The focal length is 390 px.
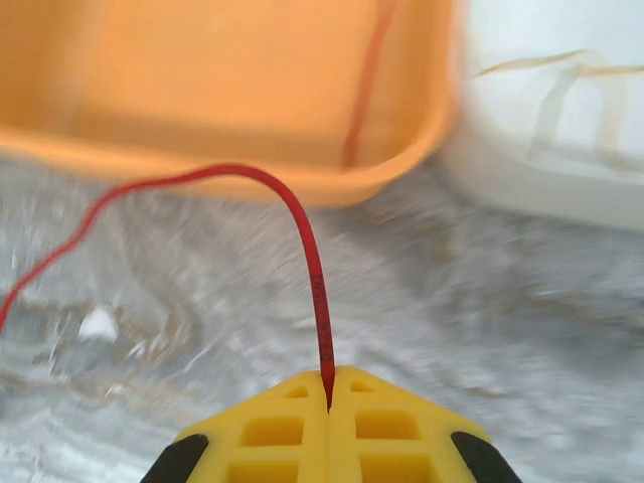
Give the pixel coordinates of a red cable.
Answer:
(302, 231)

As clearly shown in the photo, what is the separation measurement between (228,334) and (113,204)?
107mm

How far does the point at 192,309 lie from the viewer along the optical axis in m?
0.221

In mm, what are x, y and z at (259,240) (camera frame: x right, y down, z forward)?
(-38, -1, 232)

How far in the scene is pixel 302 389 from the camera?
81 mm

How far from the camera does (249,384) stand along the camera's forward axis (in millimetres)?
211

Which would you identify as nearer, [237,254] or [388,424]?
[388,424]

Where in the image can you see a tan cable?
(564,79)

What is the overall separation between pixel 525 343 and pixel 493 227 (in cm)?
6.9

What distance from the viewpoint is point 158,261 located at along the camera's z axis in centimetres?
22.8

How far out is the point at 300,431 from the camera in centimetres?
6.9

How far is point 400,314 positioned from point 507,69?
0.179m

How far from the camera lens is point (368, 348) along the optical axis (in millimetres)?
217

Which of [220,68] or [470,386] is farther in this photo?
[220,68]

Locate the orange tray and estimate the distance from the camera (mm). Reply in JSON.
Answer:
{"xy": [202, 91], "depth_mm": 252}

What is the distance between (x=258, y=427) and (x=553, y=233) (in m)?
0.226

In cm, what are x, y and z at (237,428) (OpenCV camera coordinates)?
(-1.5, 3.2, 6.7)

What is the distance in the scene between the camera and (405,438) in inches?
2.85

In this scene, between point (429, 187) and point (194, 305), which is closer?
point (194, 305)

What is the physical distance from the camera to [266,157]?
0.792 feet
